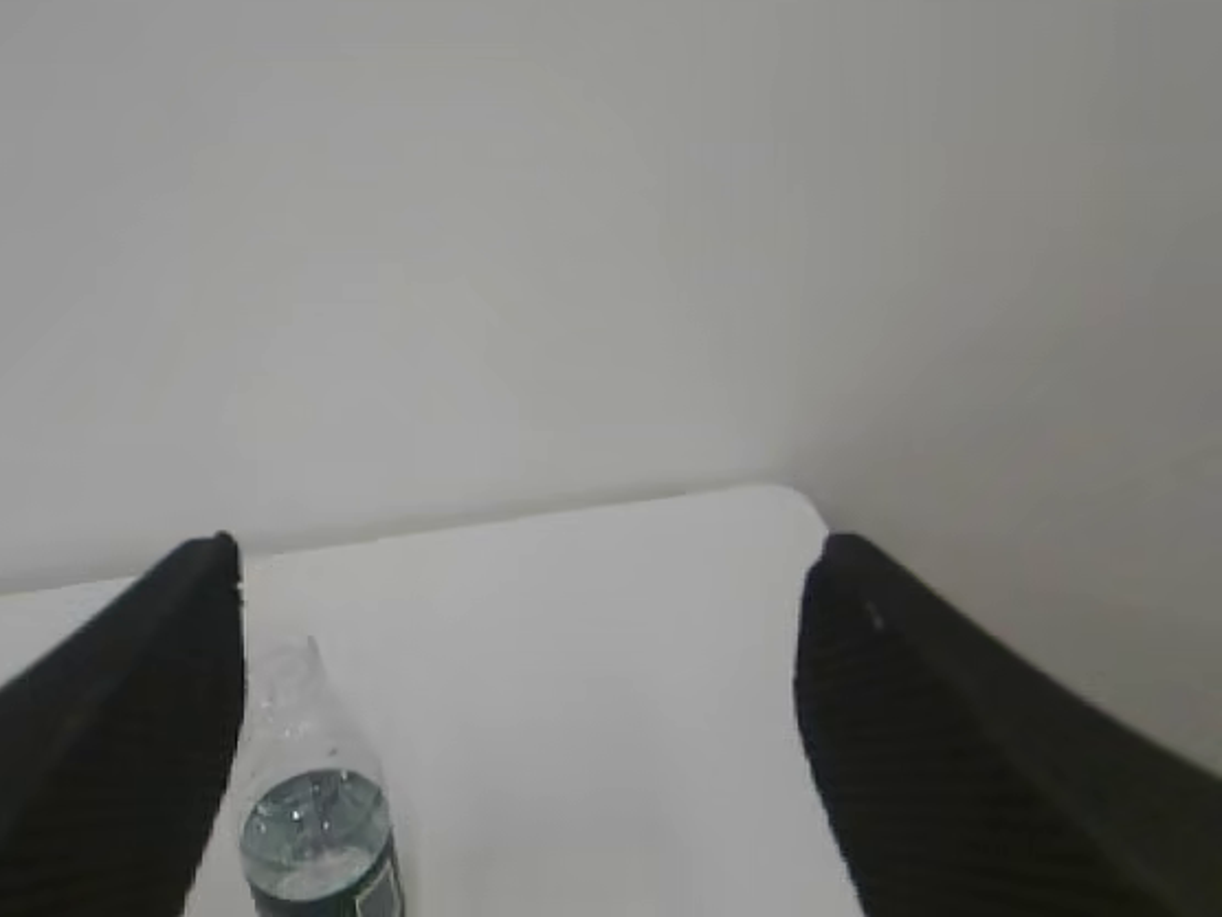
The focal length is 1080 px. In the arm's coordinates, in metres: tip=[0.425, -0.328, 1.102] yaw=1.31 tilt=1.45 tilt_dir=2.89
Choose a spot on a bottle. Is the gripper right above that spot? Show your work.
Bottle: at (313, 819)
Where the gripper would land: below the image
Gap right in the image ≈ -0.078 m
Gap up in the image ≈ 0.158 m
Image right, in the arm's axes = (cos(yaw), sin(yaw)) = (cos(1.31), sin(1.31)) = (0.258, 0.966)
Image up, in the arm's axes = (-sin(yaw), cos(yaw)) = (-0.966, 0.258)
Move = gap right × image right + gap up × image up = -0.078 × (0.258, 0.966) + 0.158 × (-0.966, 0.258) = (-0.173, -0.035) m
Target = tip + move = (0.425, -0.328) + (-0.173, -0.035) = (0.252, -0.363) m
Length of the move = √((-0.173)² + (-0.035)²) = 0.177 m
Lined up (within 0.02 m)? 0.177 ≥ 0.02, so no
